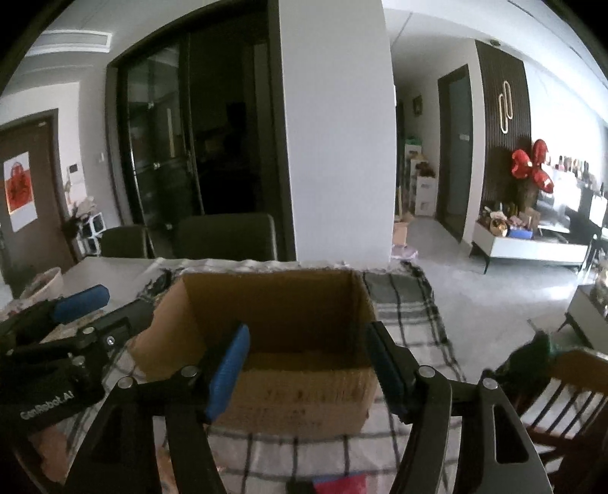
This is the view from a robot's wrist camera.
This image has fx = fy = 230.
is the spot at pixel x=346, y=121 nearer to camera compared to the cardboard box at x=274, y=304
No.

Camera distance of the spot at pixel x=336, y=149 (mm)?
It's 1134 mm away.

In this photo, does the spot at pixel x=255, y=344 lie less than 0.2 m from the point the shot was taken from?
No.

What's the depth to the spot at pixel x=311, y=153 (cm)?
Depth: 116.0 cm.

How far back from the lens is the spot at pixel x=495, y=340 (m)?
1.080 m, roughly.

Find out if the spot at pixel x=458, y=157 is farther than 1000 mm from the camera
Yes.

